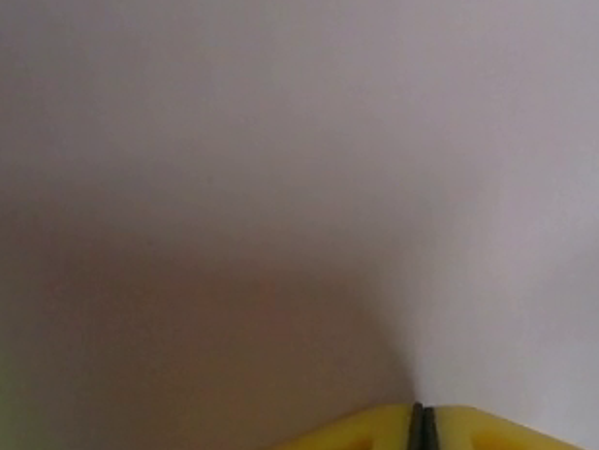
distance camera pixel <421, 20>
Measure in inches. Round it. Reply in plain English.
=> Depth: 3 inches.
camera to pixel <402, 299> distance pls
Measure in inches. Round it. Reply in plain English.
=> Pixel <402, 299> sits about 4 inches away.
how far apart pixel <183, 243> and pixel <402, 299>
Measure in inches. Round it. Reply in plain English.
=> Looks like 1 inch.
